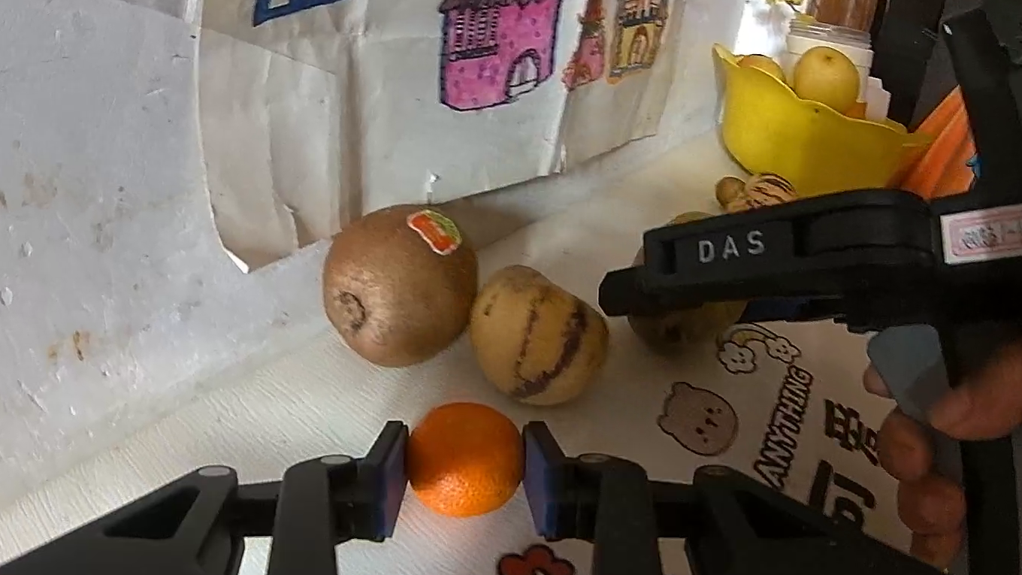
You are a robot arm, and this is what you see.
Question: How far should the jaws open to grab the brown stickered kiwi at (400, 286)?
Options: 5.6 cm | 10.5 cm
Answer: 5.6 cm

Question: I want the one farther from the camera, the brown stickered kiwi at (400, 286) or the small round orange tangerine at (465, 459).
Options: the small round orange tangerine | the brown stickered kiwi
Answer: the brown stickered kiwi

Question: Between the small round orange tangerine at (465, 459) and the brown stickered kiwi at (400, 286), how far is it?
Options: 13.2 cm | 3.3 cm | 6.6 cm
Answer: 6.6 cm

